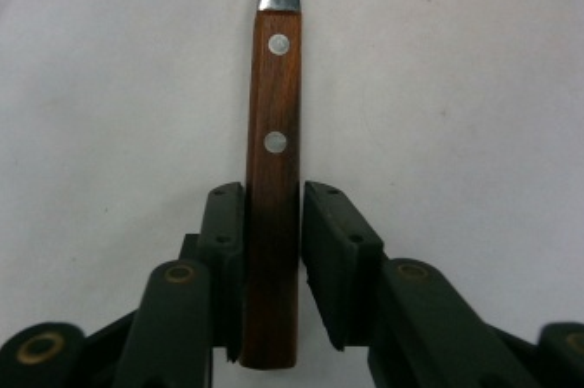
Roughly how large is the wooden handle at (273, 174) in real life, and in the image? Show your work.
Actual size ≈ 8.6 cm
Endpoints: (268, 368), (278, 13)
Apparent size = √((278 − 268)² + (368 − 13)²) = 355 px
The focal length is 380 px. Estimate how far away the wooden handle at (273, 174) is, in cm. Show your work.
Depth = focal length × actual size ÷ apparent size = 380 × 8.6 ÷ 355 = 9.2 cm
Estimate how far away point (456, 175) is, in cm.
11.0
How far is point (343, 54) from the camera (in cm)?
11.1
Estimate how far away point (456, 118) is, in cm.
11.0
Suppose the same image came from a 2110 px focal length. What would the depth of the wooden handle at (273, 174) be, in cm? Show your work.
Depth = focal length × actual size ÷ apparent size = 2110 × 8.6 ÷ 355 = 51.1 cm
